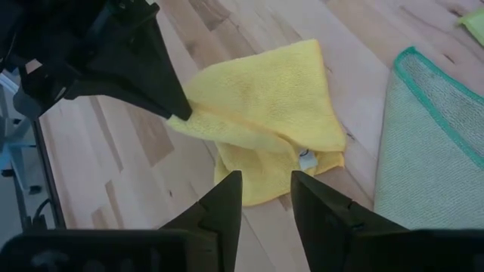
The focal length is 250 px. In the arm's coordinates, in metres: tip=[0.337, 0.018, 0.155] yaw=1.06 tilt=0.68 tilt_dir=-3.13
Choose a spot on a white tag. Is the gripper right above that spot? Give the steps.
White tag: pixel (308, 161)
Going straight down, the gripper lands at: (312, 187)
Offset right in the picture: about -0.001 m
Offset up in the picture: about 0.027 m
Picture right, in the arm's axes = (cos(yaw), sin(yaw)) = (cos(1.06), sin(1.06)) = (0.489, 0.872)
Picture up, in the arm's axes = (-sin(yaw), cos(yaw)) = (-0.872, 0.489)
Move = offset right * picture right + offset up * picture up = -0.001 * (0.489, 0.872) + 0.027 * (-0.872, 0.489) = (-0.024, 0.012) m
New position = tip + move = (0.337, 0.018) + (-0.024, 0.012) = (0.313, 0.030) m
Distance to move = sqrt((-0.024)^2 + 0.012^2) = 0.027 m
Lined up (within 0.02 m)? 0.027 >= 0.02, so no
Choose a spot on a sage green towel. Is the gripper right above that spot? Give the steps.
Sage green towel: pixel (429, 193)
Going straight down, the gripper lands at: (312, 187)
Offset right in the picture: about 0.105 m
Offset up in the picture: about -0.007 m
Picture right, in the arm's axes = (cos(yaw), sin(yaw)) = (cos(1.06), sin(1.06)) = (0.489, 0.872)
Picture up, in the arm's axes = (-sin(yaw), cos(yaw)) = (-0.872, 0.489)
Move = offset right * picture right + offset up * picture up = 0.105 * (0.489, 0.872) + (-0.007) * (-0.872, 0.489) = (0.057, 0.088) m
New position = tip + move = (0.337, 0.018) + (0.057, 0.088) = (0.394, 0.106) m
Distance to move = sqrt(0.057^2 + 0.088^2) = 0.105 m
Lined up (within 0.02 m)? 0.105 >= 0.02, so no
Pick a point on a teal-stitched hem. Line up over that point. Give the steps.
Teal-stitched hem: pixel (411, 51)
Going straight down, the gripper lands at: (312, 187)
Offset right in the picture: about 0.107 m
Offset up in the picture: about 0.134 m
Picture right, in the arm's axes = (cos(yaw), sin(yaw)) = (cos(1.06), sin(1.06)) = (0.489, 0.872)
Picture up, in the arm's axes = (-sin(yaw), cos(yaw)) = (-0.872, 0.489)
Move = offset right * picture right + offset up * picture up = 0.107 * (0.489, 0.872) + 0.134 * (-0.872, 0.489) = (-0.065, 0.159) m
New position = tip + move = (0.337, 0.018) + (-0.065, 0.159) = (0.272, 0.177) m
Distance to move = sqrt((-0.065)^2 + 0.159^2) = 0.172 m
Lined up before moving (within 0.02 m)? 0.172 >= 0.02, so no
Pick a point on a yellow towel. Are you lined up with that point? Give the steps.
Yellow towel: pixel (284, 89)
Going straight down, the gripper lands at: (312, 187)
Offset right in the picture: about -0.018 m
Offset up in the picture: about 0.099 m
Picture right, in the arm's axes = (cos(yaw), sin(yaw)) = (cos(1.06), sin(1.06)) = (0.489, 0.872)
Picture up, in the arm's axes = (-sin(yaw), cos(yaw)) = (-0.872, 0.489)
Move = offset right * picture right + offset up * picture up = -0.018 * (0.489, 0.872) + 0.099 * (-0.872, 0.489) = (-0.095, 0.033) m
New position = tip + move = (0.337, 0.018) + (-0.095, 0.033) = (0.242, 0.051) m
Distance to move = sqrt((-0.095)^2 + 0.033^2) = 0.101 m
Lined up (within 0.02 m)? 0.101 >= 0.02, so no
